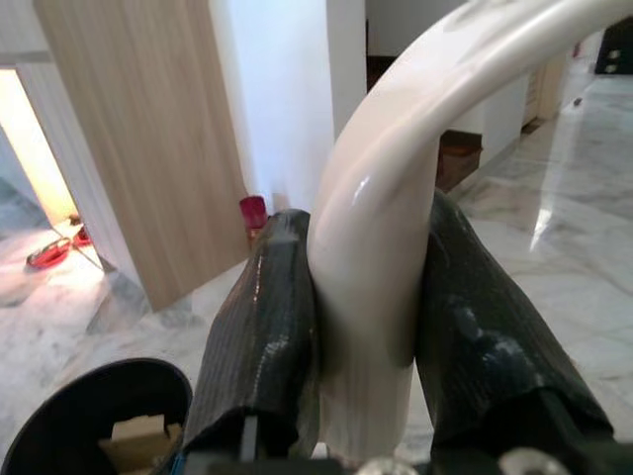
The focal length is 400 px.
Is the point at (97, 54) nearer to the camera than the point at (70, 339), or the other way round? Use a full sentence.
Answer: Between the point at (70, 339) and the point at (97, 54), the one that comes first in depth is the point at (97, 54).
Estimate the distance from the camera to the point at (93, 77). Measure in meters. Use a full sentence.
Answer: The point at (93, 77) is at a depth of 0.959 m.
the point at (230, 153) further than 0.53 m from cam
True or false?
Answer: True
Looking at this photo, would you say the point at (87, 191) is nearer to the camera than the point at (321, 255)? True or false?
Answer: False
